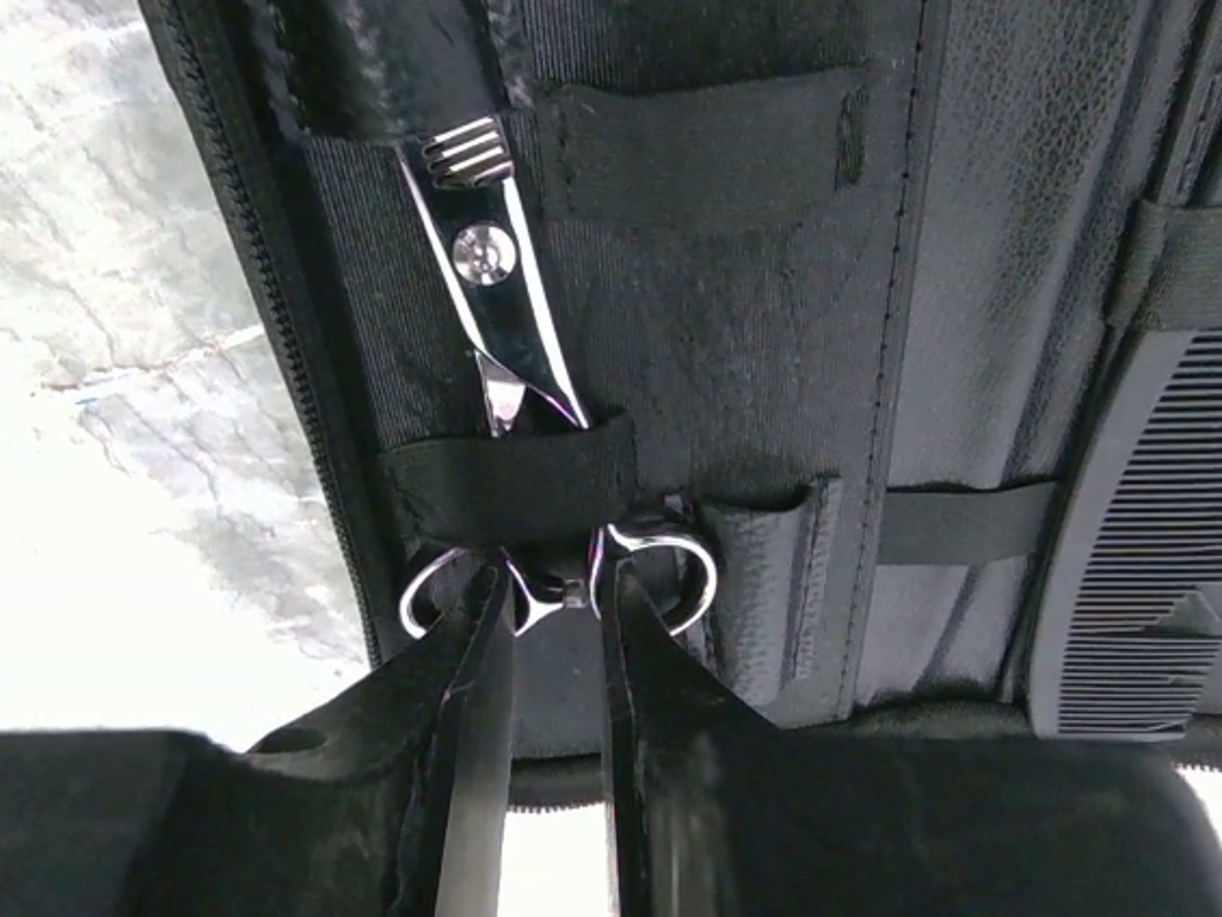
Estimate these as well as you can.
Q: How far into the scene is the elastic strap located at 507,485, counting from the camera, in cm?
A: 13.1 cm
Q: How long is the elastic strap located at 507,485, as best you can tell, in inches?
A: 1.5 in
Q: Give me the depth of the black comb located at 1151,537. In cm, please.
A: 15.4 cm
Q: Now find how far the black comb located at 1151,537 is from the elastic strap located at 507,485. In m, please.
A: 0.118 m
